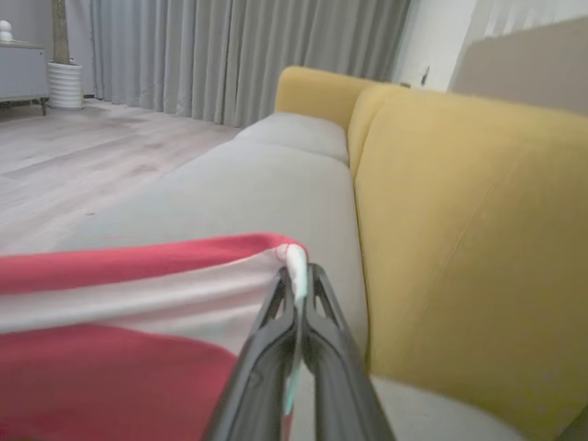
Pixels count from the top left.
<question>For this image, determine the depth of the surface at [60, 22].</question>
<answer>2.76 m.</answer>
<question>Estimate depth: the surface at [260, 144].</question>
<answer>1.38 m.</answer>
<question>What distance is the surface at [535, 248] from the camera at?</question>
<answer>0.36 m.</answer>
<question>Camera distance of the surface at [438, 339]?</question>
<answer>0.43 m.</answer>
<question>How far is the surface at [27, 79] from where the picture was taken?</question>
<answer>2.41 m.</answer>
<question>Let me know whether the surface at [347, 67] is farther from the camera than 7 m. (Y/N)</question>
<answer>N.</answer>
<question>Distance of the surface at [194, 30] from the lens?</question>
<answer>3.29 m.</answer>
